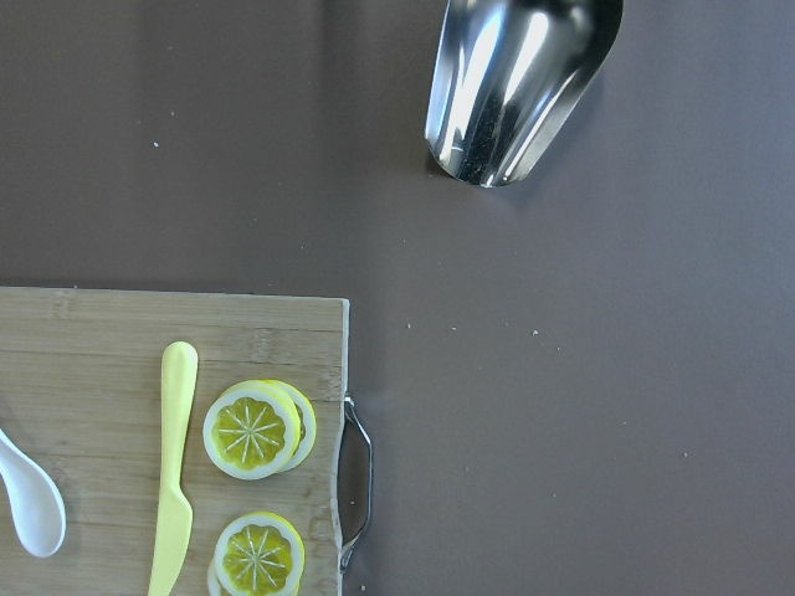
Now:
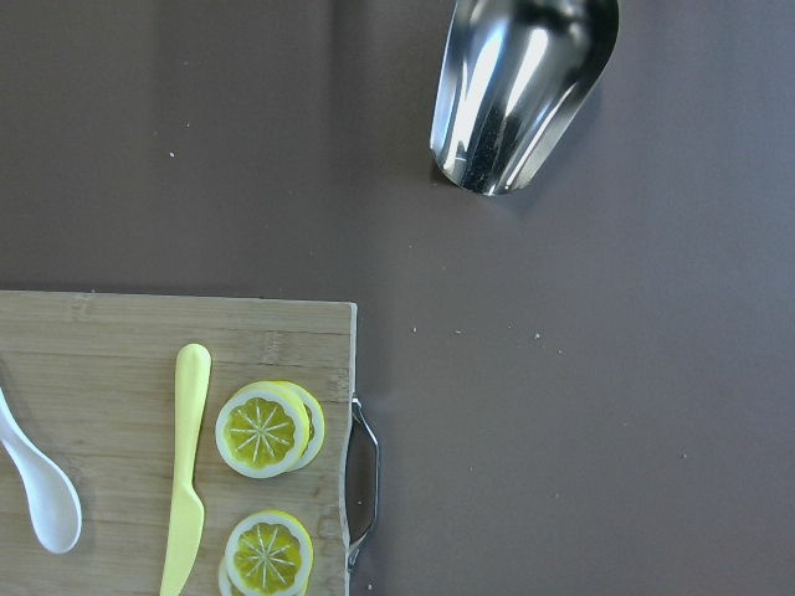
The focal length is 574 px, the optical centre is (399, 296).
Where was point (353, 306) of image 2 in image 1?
[345, 302]
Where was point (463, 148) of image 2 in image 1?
[460, 137]
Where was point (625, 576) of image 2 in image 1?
[623, 577]
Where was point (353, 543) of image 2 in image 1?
[345, 544]
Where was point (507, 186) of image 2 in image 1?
[505, 178]
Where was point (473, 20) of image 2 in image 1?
[471, 3]
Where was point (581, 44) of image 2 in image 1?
[584, 29]
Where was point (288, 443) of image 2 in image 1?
[278, 444]
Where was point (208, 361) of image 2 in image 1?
[194, 360]
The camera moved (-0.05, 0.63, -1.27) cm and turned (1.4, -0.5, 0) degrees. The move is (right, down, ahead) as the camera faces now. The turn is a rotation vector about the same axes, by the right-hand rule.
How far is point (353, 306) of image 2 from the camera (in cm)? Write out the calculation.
Match in image 1: (345, 302)
Lens distortion: small
Corrected for the turn = (345, 302) rotated by (-1.4, 0.5, 0) degrees = (350, 316)
Disparity in y = 316 - 306 = 10 px
Pixels from centre = 316 - 296 = 20 px
Depth = (focal length * move down - pixels from centre * move ahead) / disparity = (574 * 0.63 - 20 * (-1.27)) / 10 = (361.62 - (-25.4)) / 10 = 387.02 / 10 = 38.7 cm
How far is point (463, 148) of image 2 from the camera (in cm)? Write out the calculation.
Match in image 1: (460, 137)
Lens distortion: small
Corrected for the turn = (460, 137) rotated by (-1.4, 0.5, 0) degrees = (465, 152)
Disparity in y = 152 - 148 = 4 px, too small to triangulate
Depth ≈ 36.4 cm
